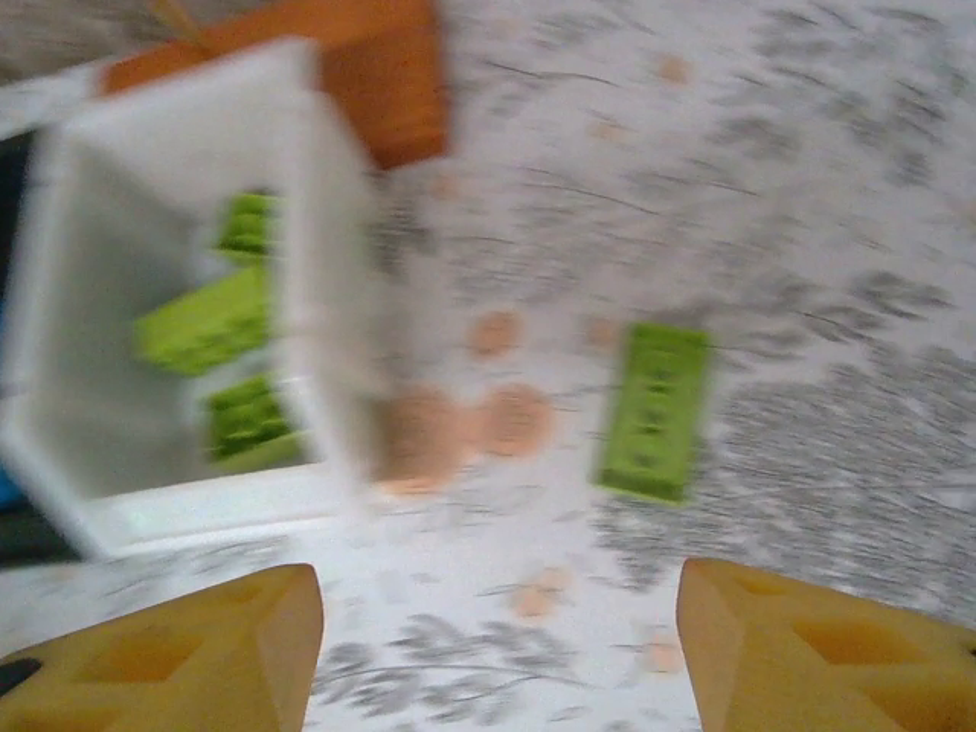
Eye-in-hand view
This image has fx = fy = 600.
quick one: does the green bin at pixel (211, 324) move right or left to get to the long green lego at pixel (658, 412)?
A. left B. right
Answer: B
Looking at this image, is the long green lego at pixel (658, 412) too wide for a gripper whose fingers open to 10 millimeters?
A. Yes B. No
Answer: A
